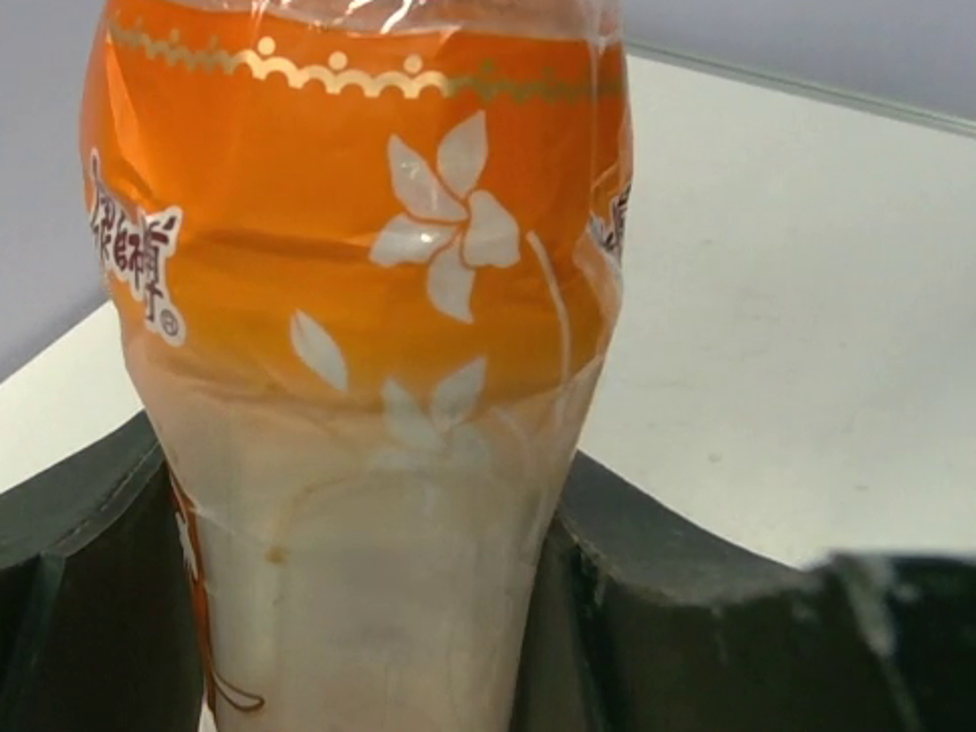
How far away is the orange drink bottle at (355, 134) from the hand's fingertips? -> 0.092 meters.
